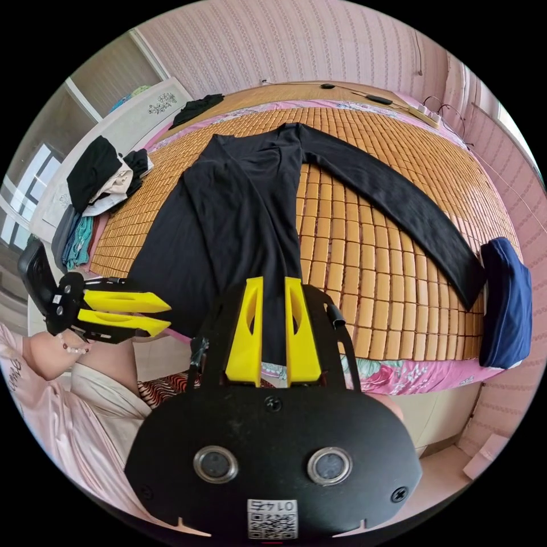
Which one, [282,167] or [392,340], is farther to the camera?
[282,167]

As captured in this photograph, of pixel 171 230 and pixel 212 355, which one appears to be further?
pixel 171 230

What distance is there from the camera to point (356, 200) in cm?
22.6

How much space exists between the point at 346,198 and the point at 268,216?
13.6cm

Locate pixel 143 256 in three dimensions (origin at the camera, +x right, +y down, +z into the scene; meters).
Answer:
(-0.301, -0.055, 0.292)

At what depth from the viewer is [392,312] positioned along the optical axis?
173 millimetres

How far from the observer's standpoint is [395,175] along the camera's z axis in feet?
0.738

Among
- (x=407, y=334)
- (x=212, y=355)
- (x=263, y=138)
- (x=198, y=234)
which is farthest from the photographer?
(x=263, y=138)

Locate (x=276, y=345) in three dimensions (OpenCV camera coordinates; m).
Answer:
(0.002, 0.083, 0.194)

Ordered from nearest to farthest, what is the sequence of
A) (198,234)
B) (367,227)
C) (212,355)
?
(212,355), (367,227), (198,234)

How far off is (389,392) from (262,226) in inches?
12.53

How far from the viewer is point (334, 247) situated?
0.700ft

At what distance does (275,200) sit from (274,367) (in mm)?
257

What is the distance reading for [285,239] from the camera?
0.228 metres

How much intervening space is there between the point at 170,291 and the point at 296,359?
27.0cm

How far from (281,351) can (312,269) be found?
11.5 centimetres

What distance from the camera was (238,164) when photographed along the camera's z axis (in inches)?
11.46

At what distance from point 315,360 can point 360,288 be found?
0.161 m

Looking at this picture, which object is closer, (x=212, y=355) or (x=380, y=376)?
(x=212, y=355)

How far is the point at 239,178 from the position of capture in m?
0.278

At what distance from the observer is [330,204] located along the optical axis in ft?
0.768

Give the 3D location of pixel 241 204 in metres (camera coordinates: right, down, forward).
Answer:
(-0.059, -0.134, 0.262)

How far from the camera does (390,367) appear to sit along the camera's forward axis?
0.513 ft
